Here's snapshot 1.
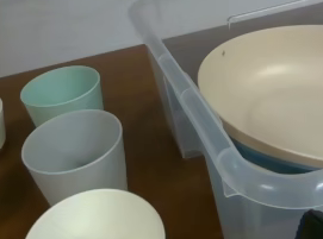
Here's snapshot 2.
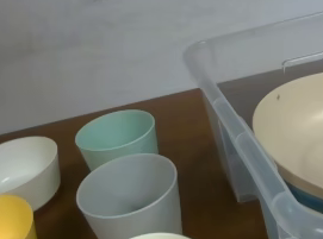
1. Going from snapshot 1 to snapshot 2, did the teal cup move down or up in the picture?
Down
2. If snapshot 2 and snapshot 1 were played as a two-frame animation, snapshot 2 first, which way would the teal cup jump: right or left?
Left
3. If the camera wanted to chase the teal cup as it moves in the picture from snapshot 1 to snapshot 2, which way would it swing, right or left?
Right
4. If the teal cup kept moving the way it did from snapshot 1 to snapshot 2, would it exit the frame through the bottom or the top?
The bottom
